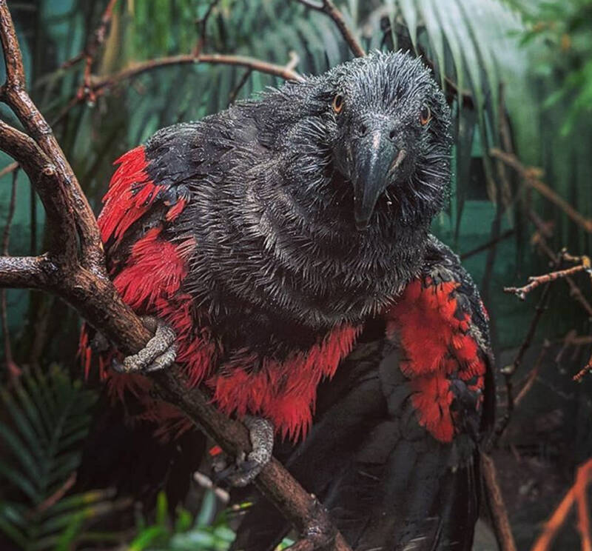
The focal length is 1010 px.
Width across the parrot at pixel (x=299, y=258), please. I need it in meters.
roughly 0.220 m
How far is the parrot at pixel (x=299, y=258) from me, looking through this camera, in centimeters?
The camera is 55.4 cm from the parrot at pixel (x=299, y=258).
